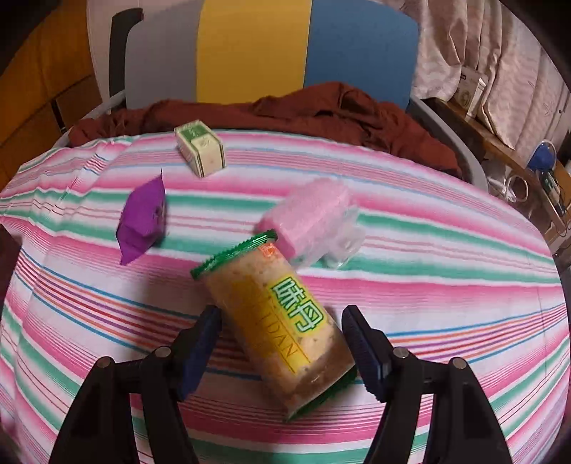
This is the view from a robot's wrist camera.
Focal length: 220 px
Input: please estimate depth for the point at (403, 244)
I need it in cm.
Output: roughly 16.8 centimeters
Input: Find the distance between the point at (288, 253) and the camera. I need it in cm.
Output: roughly 13.3 centimeters
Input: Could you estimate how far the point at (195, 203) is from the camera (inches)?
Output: roughly 7.1 inches
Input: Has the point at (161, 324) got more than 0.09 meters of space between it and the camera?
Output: yep
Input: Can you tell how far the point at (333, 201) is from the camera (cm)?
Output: roughly 15.1 centimeters
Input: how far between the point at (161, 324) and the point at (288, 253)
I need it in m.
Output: roughly 0.095 meters
